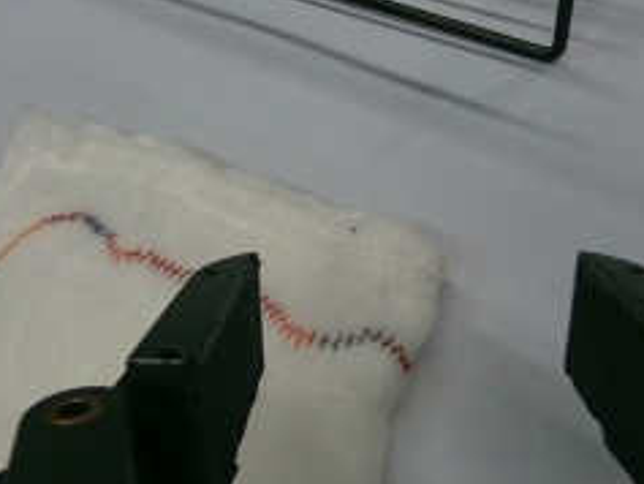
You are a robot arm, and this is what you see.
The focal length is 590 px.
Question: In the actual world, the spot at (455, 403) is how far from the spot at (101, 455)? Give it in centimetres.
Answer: 8.5 centimeters

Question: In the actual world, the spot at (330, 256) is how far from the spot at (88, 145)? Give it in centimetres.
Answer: 9.7 centimeters

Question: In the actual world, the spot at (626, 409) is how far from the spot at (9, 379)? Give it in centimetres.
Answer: 14.6 centimeters

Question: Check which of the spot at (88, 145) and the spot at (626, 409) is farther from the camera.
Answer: the spot at (88, 145)

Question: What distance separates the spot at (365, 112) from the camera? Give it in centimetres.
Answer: 18.1 centimeters

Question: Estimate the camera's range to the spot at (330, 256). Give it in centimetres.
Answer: 15.4 centimeters

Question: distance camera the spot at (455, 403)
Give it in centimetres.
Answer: 12.7 centimeters

